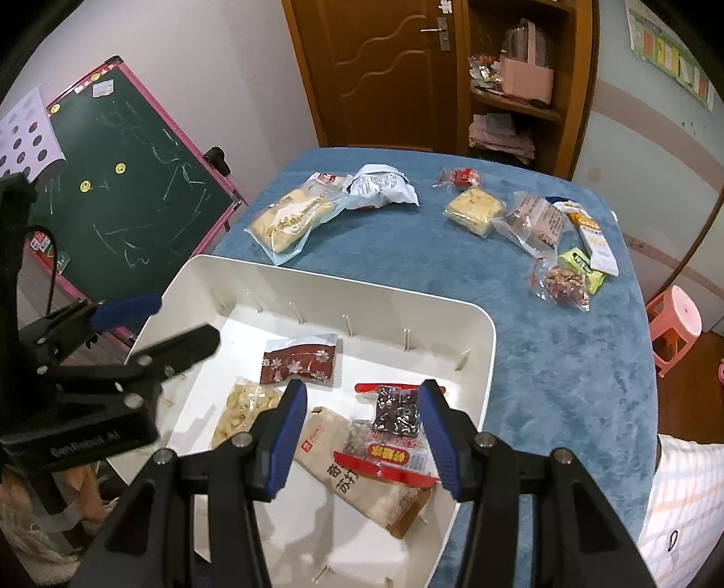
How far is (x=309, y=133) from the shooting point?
1.46 m

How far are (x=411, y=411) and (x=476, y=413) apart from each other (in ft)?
0.22

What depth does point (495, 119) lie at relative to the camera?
0.98 metres

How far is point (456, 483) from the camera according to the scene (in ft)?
0.19

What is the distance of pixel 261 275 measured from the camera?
25.5 cm

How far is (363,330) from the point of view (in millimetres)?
268

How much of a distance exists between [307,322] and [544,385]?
0.25 m

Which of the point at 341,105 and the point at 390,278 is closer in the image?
the point at 390,278

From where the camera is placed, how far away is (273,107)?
1.12m

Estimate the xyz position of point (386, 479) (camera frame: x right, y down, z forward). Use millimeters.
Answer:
(19, 145, 184)

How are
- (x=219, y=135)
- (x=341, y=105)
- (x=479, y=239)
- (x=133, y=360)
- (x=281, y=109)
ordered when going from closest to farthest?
(x=133, y=360), (x=479, y=239), (x=219, y=135), (x=281, y=109), (x=341, y=105)

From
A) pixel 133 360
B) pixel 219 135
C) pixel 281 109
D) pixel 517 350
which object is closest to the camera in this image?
pixel 133 360

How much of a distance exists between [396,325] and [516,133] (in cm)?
115.7

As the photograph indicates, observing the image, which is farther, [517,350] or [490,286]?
[490,286]

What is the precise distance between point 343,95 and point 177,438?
165.7cm

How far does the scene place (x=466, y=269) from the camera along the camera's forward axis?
0.31 m

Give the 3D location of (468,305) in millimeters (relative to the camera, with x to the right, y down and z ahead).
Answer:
(76, 7, 189)

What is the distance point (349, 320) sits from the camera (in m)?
0.26

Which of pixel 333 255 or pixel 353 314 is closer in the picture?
pixel 353 314

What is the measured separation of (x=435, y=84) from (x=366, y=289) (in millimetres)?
1408

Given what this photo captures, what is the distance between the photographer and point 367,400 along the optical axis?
0.785 ft

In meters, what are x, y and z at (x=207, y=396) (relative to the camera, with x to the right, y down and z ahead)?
(-0.171, 0.111, 0.260)

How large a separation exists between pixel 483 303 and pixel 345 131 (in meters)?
1.58
